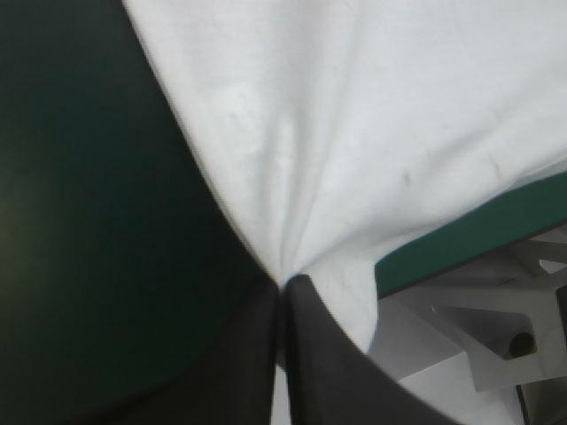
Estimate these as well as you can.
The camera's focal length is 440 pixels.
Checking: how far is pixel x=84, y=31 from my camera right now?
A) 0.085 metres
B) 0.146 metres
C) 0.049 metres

B)

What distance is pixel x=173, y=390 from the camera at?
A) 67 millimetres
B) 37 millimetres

A)

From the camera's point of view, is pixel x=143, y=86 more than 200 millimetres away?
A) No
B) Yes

A)

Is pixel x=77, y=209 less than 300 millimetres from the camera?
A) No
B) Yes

B)

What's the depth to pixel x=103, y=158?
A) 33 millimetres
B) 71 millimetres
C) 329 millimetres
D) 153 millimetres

D)

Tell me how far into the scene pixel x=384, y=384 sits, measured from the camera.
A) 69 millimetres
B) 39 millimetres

A)

